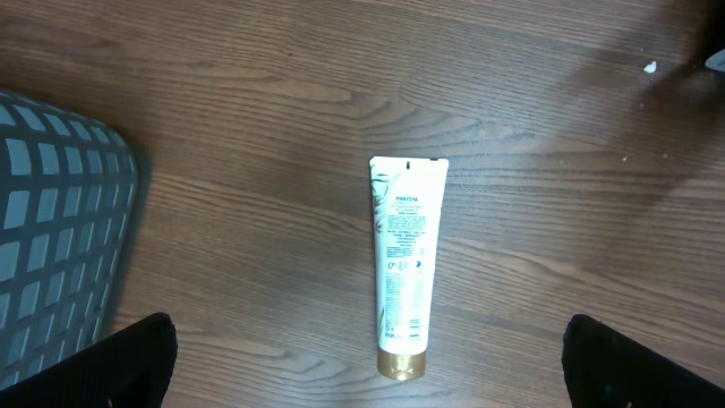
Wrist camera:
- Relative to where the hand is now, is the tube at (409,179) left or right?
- right
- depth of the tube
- 14.4 inches
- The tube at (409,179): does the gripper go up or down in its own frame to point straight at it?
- down
